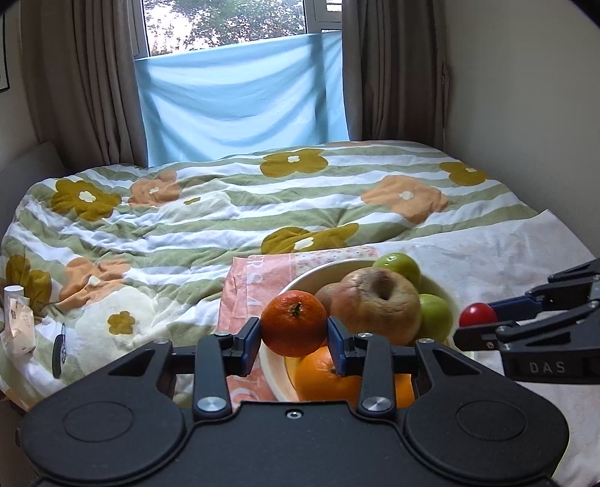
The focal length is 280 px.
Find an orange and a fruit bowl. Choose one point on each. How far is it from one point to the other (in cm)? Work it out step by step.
Orange: pixel (294, 320), depth: about 13.5 cm
Fruit bowl: pixel (278, 369), depth: about 22.4 cm
Gap in the image plane: about 6.4 cm
Depth gap = 22.4 - 13.5 = 8.9 cm
Total distance = sqrt(gap in the image plane^2 + depth gap^2) = sqrt(6.4^2 + 8.9^2) = 11.0 cm
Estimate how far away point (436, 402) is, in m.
0.058
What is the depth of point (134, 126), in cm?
115.7
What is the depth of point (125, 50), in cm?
86.4
